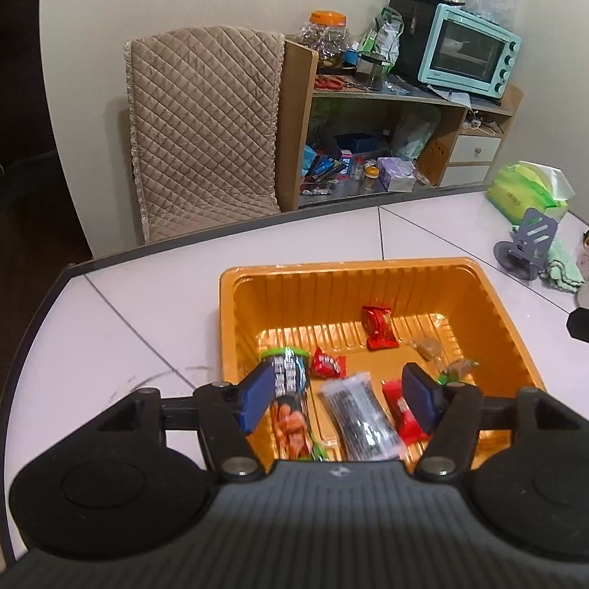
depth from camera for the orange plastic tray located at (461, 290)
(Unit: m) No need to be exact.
Somewhere near 0.37 m.
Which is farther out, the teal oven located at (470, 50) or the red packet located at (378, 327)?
The teal oven is further.
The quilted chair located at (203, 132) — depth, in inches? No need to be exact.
Looks like 32 in.
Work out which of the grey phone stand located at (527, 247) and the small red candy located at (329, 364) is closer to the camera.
The small red candy is closest.
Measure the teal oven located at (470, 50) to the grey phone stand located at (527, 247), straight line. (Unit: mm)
Somewhere around 938 mm.
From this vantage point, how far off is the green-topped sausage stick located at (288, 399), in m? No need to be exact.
About 0.27 m.
